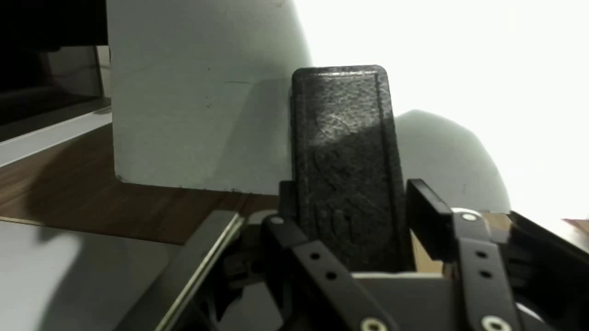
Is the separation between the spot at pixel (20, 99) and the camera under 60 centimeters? No
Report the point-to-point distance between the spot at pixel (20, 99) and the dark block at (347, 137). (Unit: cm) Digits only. 125.0
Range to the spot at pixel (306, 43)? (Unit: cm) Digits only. 19.6
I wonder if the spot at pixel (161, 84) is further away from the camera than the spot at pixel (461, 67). Yes
